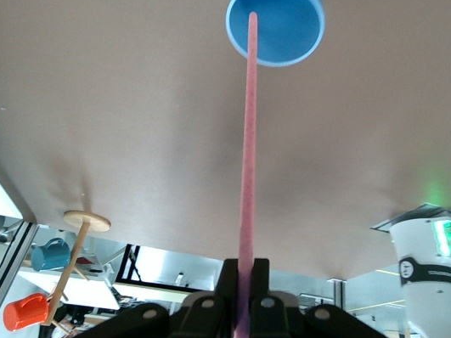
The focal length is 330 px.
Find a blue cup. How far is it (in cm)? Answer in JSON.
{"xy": [281, 0], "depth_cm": 30.1}
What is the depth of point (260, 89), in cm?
46.8
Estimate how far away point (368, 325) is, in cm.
10.4
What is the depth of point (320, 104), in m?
0.48
